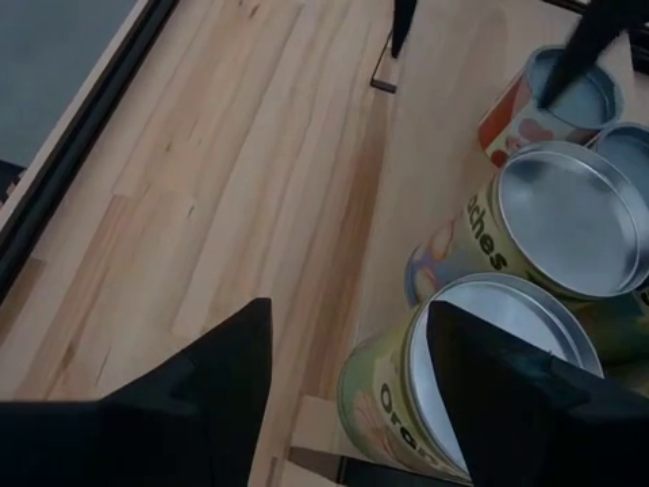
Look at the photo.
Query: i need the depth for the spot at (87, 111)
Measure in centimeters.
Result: That's 40.8cm.
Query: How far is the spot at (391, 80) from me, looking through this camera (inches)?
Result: Estimated at 20.3in.
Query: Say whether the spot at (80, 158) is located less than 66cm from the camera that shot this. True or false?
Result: true
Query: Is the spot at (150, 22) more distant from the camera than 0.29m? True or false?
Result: true
